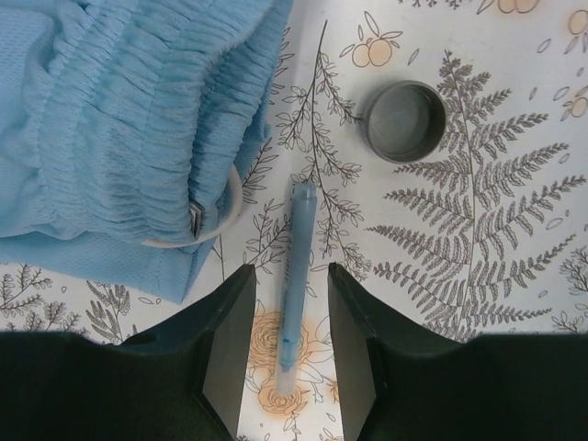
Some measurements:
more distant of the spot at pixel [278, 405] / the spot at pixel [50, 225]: The spot at pixel [278, 405]
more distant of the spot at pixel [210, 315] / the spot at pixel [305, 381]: The spot at pixel [305, 381]
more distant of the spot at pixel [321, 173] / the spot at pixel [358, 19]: The spot at pixel [321, 173]
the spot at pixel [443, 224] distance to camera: 0.175m
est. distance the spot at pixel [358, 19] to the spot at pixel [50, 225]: 0.145m
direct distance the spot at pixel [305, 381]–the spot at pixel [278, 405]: 0.025m
